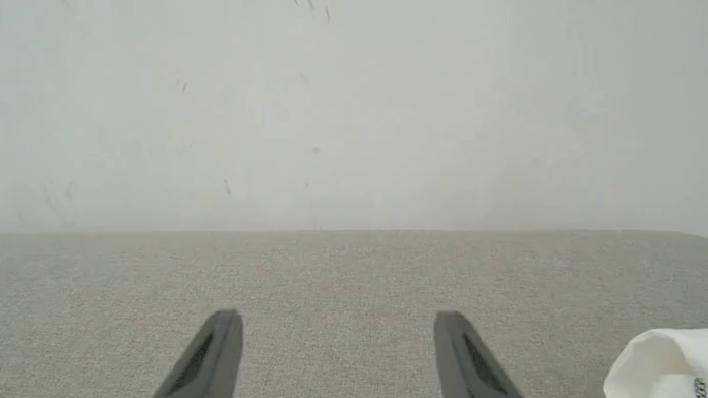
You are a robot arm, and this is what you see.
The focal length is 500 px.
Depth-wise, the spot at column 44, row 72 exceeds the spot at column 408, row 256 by 17.3 cm.
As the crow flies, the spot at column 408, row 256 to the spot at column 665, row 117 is 37.6 cm.
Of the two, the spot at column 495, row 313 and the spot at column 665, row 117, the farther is the spot at column 665, row 117.
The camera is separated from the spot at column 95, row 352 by 34.0 cm.
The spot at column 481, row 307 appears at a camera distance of 38.0 cm.
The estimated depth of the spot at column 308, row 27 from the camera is 59.3 cm.
